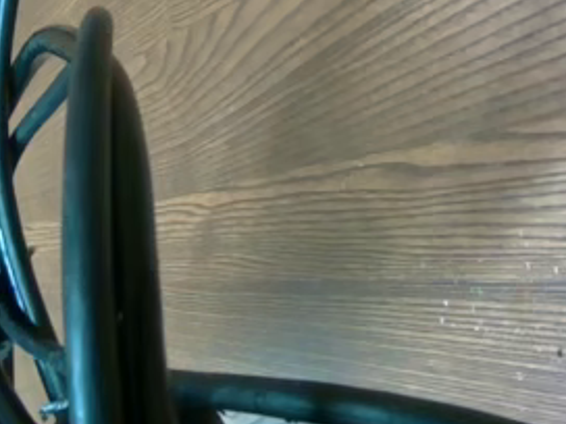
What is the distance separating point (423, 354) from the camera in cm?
40.1

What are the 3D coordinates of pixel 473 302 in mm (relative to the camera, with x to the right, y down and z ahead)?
(94, 45, 371)

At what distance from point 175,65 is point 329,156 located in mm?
164

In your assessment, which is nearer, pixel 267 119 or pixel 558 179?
pixel 558 179

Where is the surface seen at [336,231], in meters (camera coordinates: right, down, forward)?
(0.030, 0.011, 0.429)

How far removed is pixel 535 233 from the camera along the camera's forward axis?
1.108 feet

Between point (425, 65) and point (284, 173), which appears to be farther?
point (284, 173)

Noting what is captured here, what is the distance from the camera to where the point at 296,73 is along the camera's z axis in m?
0.423

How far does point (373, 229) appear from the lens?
407 millimetres

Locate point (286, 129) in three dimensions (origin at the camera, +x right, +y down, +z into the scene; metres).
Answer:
(0.000, -0.053, 0.442)

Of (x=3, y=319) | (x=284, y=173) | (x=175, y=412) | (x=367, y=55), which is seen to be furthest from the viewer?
(x=284, y=173)

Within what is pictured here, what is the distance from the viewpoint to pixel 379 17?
1.218ft

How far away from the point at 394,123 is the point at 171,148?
8.63 inches

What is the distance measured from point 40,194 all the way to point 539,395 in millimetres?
582

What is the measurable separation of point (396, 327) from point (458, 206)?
0.287ft

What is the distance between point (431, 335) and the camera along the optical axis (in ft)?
1.296

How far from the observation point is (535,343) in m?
0.351

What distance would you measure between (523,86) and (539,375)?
138mm

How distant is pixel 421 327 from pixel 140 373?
13.47 inches

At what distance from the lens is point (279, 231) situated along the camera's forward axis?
1.529ft

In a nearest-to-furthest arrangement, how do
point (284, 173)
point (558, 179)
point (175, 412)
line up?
1. point (175, 412)
2. point (558, 179)
3. point (284, 173)

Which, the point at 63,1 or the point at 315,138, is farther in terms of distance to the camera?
the point at 63,1

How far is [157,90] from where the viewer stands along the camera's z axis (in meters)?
0.539
